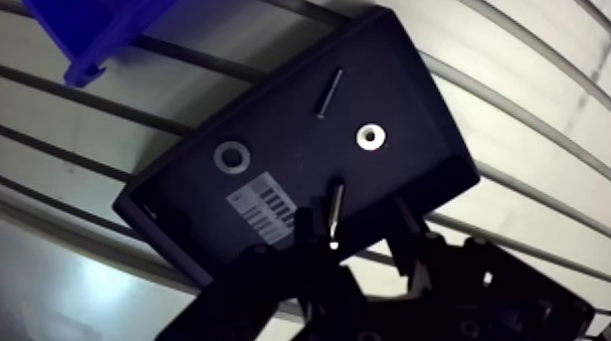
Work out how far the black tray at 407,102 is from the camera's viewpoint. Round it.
23cm
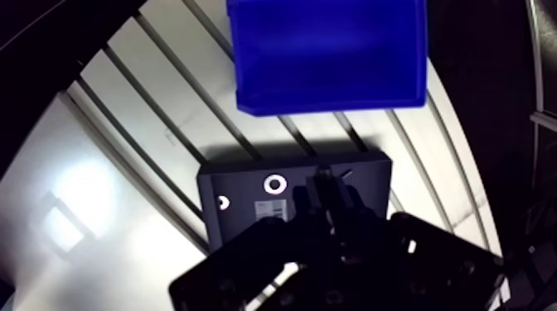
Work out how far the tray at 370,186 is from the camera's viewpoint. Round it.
36cm
